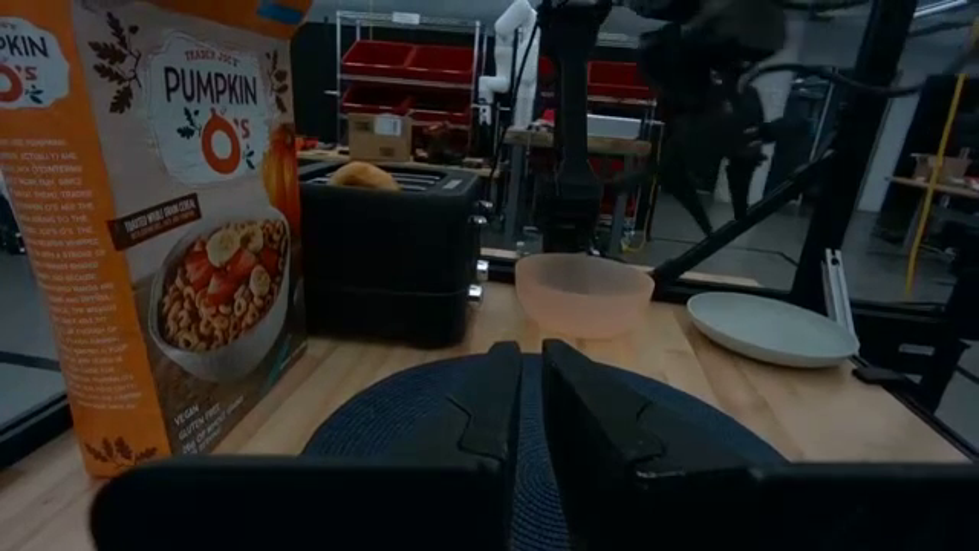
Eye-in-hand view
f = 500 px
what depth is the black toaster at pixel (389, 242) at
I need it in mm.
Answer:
512
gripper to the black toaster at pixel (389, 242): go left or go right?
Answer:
left
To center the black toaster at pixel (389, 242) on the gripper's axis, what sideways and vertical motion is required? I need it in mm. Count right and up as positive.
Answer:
(-119, -83)
